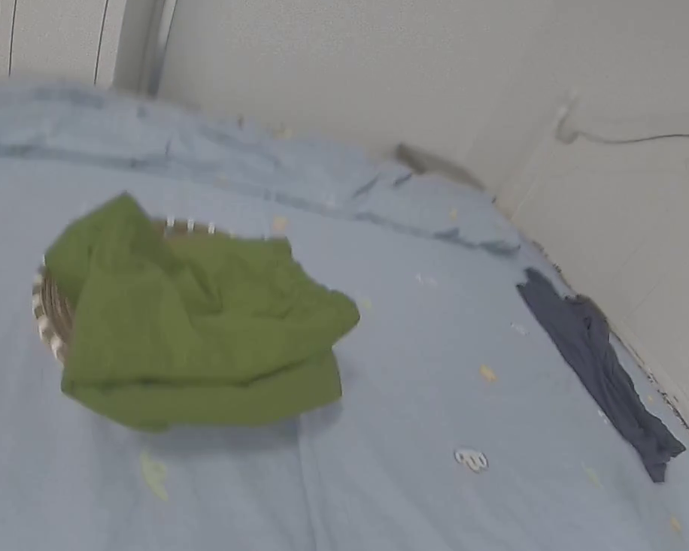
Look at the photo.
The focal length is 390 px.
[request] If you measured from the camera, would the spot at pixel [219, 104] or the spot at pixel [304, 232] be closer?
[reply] the spot at pixel [304, 232]
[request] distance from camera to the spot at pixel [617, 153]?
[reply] ~120.0 cm
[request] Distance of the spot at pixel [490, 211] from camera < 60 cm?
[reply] no
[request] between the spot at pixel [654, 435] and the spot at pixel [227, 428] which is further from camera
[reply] the spot at pixel [654, 435]
